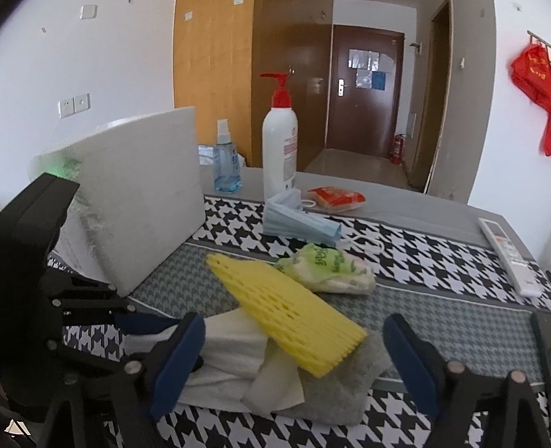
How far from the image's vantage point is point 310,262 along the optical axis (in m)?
0.204

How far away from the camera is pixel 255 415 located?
12.8 centimetres

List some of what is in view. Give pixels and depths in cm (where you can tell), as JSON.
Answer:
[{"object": "yellow foam net", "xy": [285, 316]}, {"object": "green-printed packet", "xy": [330, 269], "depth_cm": 20.6}, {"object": "remote", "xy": [508, 255]}, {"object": "red packet", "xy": [336, 198], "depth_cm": 35.4}, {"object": "pump bottle", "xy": [279, 150], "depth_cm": 33.2}, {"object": "spray bottle", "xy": [226, 166], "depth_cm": 40.7}]

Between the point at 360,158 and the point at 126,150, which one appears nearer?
the point at 126,150

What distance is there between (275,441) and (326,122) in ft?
12.731

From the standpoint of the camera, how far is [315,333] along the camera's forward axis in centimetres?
13.8

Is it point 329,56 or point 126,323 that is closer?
point 126,323

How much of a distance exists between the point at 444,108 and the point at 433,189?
0.675 metres

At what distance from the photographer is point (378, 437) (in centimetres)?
10.6

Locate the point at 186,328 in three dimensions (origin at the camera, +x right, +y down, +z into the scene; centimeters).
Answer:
(-3.7, 4.2, 9.0)

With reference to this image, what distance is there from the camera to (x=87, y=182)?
0.158m

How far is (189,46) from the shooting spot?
1.222 meters

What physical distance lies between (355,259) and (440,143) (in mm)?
1924

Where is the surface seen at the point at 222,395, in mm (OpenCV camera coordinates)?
(-38, 113, 135)

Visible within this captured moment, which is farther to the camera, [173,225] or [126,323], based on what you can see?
[173,225]

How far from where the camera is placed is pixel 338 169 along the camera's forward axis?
2858 mm

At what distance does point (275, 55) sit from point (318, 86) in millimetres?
1457

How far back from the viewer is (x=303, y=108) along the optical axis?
230.4cm
